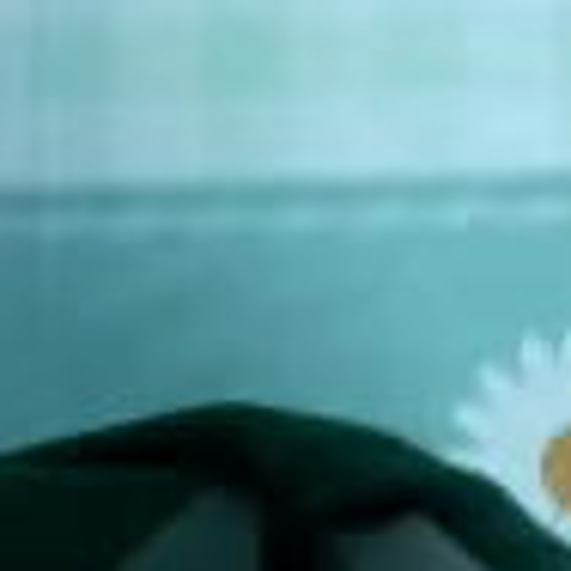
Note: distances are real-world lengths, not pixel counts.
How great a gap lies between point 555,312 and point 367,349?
0.271 feet

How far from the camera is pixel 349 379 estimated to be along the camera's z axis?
1.972ft

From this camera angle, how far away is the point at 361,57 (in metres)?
0.631

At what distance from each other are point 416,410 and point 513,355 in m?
0.048

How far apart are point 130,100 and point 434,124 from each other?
13.8 centimetres

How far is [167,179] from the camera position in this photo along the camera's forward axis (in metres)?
0.624

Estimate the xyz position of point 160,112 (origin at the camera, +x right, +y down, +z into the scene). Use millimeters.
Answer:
(-57, -79, 630)

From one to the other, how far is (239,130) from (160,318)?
0.303ft

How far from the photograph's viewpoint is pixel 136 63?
0.635 metres

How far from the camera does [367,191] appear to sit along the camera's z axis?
24.34 inches

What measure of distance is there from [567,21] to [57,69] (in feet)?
0.770

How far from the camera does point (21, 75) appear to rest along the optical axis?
0.637 m

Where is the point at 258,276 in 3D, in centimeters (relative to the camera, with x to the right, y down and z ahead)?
(-1.2, -0.4, 61.2)

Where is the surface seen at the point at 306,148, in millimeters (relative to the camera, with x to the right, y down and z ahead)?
(10, -62, 623)

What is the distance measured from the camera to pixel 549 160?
617mm

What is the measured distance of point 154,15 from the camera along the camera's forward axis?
0.640m

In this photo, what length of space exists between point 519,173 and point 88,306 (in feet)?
0.656

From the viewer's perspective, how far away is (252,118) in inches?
24.70
